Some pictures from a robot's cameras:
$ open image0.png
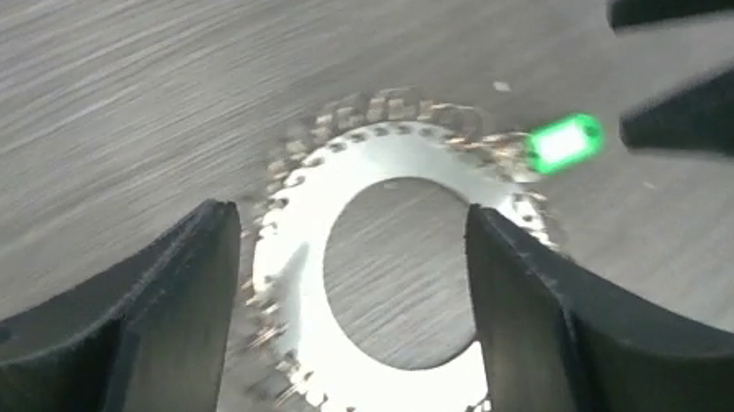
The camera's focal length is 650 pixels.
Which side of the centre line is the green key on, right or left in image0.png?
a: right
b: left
a

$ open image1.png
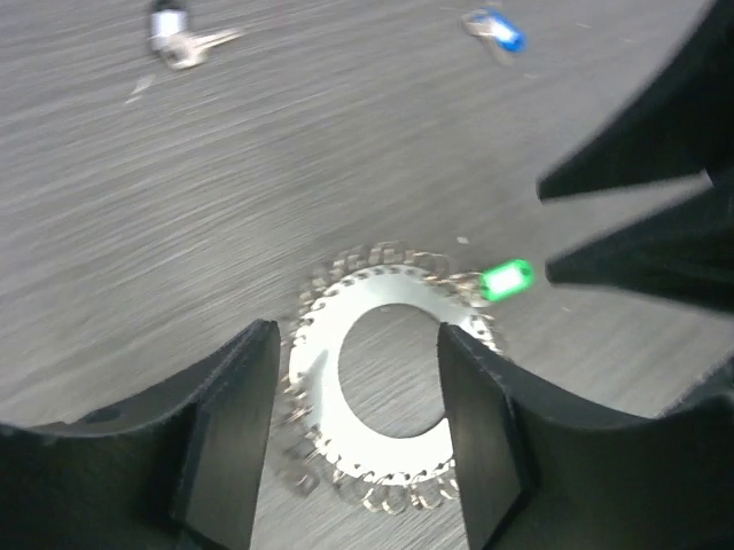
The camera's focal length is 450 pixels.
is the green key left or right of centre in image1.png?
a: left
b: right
b

